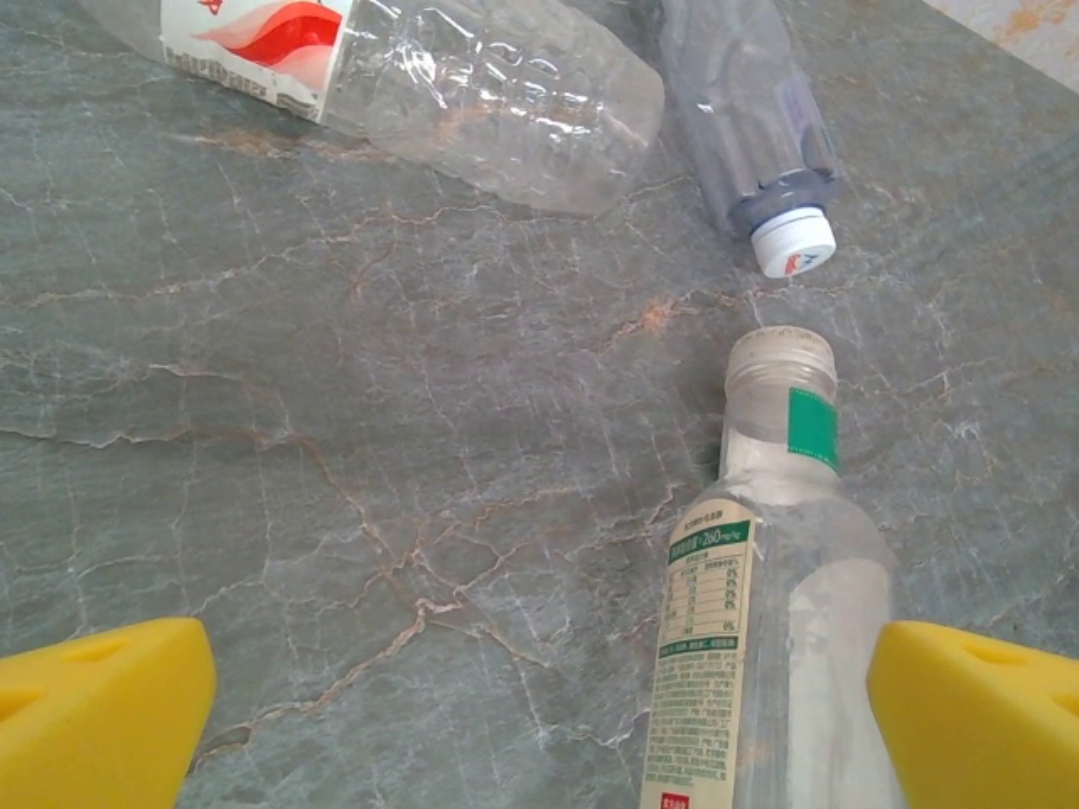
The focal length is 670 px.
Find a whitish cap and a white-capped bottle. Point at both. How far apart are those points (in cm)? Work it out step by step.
Whitish cap: at (796, 240), depth: about 27.7 cm
White-capped bottle: at (778, 602), depth: about 18.6 cm
Difference across the image: about 13.2 cm
Depth difference = 27.7 - 18.6 = 9.1 cm
Distance = sqrt(difference across the image^2 + depth difference^2) = sqrt(13.2^2 + 9.1^2) = 16.0 cm
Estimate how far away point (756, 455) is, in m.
0.224
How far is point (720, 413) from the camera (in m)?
0.278
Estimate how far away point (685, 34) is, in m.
0.310
